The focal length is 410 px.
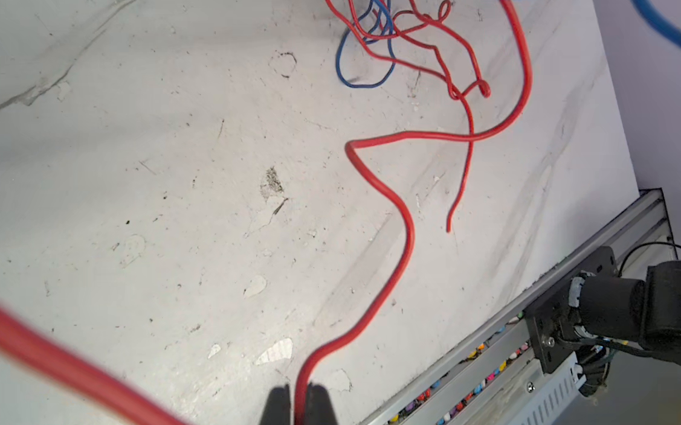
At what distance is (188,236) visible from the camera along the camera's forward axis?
25.3cm

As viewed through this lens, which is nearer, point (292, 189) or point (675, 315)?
point (292, 189)

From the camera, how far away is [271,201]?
0.289 m

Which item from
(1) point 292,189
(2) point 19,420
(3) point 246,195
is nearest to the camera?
(2) point 19,420

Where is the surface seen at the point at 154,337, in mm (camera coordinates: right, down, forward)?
(-112, 69, 239)

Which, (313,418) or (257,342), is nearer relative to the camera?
(313,418)

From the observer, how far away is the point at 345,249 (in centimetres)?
32.7

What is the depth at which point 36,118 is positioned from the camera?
0.673 ft

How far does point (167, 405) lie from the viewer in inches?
9.59

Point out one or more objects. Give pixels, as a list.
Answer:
- red cable [410,232]

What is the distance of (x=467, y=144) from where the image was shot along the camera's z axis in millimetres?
426

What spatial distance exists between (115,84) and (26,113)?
0.049 m

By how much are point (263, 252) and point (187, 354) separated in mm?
77

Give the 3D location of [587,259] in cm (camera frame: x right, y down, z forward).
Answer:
(30.0, 5.2, 54.5)

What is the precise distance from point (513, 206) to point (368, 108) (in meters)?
0.215

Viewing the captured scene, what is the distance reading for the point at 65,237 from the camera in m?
0.213

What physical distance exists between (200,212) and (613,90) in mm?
642

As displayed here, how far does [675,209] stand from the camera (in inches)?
27.57
